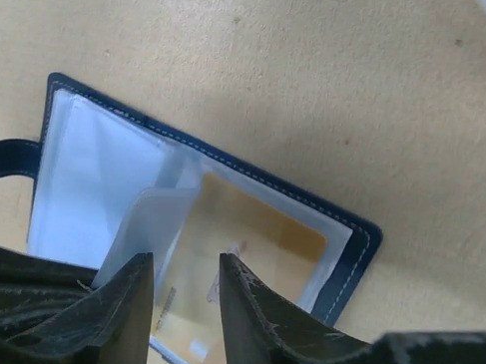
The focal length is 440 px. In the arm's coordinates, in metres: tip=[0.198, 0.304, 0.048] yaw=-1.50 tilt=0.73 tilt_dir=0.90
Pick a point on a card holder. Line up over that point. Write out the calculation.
Card holder: pixel (247, 210)
Where the gripper would land: (237, 225)
Error right in the image ≈ 0.005 m
Error up in the image ≈ 0.008 m
Image right, in the arm's axes = (cos(yaw), sin(yaw)) = (cos(-1.50), sin(-1.50)) = (0.071, -0.997)
Image up, in the arm's axes = (-sin(yaw), cos(yaw)) = (0.997, 0.071)
Move = error right · image right + error up · image up = 0.005 · (0.071, -0.997) + 0.008 · (0.997, 0.071) = (0.008, -0.004) m
New position = tip + move = (0.198, 0.304) + (0.008, -0.004) = (0.206, 0.300) m
Length of the move = √(0.008² + (-0.004)²) = 0.009 m
Lined up to begin with (within 0.02 m)? 0.009 < 0.02, so yes
